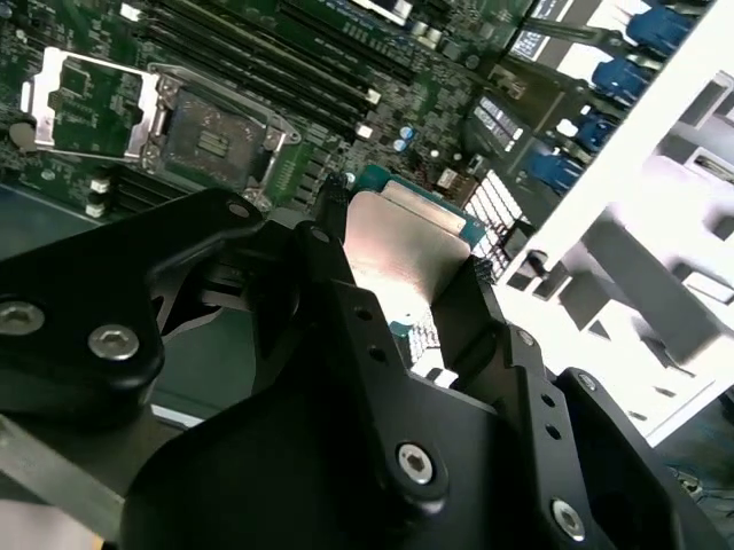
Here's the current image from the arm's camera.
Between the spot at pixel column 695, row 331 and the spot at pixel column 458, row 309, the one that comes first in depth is the spot at pixel column 458, row 309.
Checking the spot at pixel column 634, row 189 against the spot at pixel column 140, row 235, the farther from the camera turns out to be the spot at pixel column 634, row 189.
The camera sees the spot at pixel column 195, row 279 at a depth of 99mm.
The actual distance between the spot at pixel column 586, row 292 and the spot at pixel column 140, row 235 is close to 364mm.
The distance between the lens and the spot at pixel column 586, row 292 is 371mm.
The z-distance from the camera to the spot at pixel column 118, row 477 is 58mm.
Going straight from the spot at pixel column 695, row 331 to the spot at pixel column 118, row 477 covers 288mm.
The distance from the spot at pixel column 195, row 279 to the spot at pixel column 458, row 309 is 79mm.
